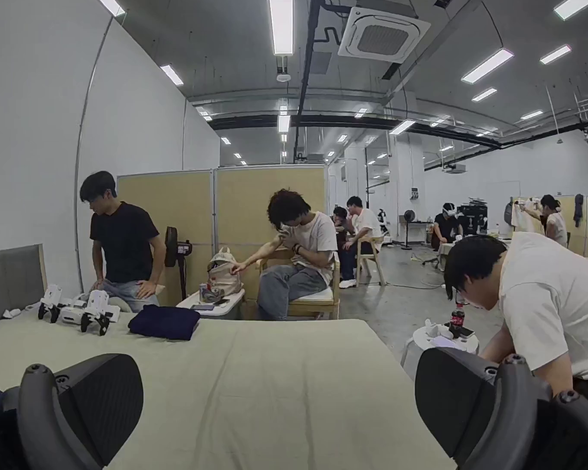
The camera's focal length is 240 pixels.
Between the spot at pixel (265, 326) and the spot at pixel (427, 192), which is nearer the lens?

The spot at pixel (265, 326) sits closer.

Of the spot at pixel (299, 43) and the spot at pixel (177, 150), which one is farther from the camera?

The more distant is the spot at pixel (299, 43).

At what distance from the camera does the spot at pixel (208, 203) appear?

Around 6.8 feet.

From where this photo was taken, how far away is the spot at pixel (374, 311)?

8.0 feet from the camera.

Is the spot at pixel (227, 177) nearer than 9.6 feet to the camera or not? True or false?

True

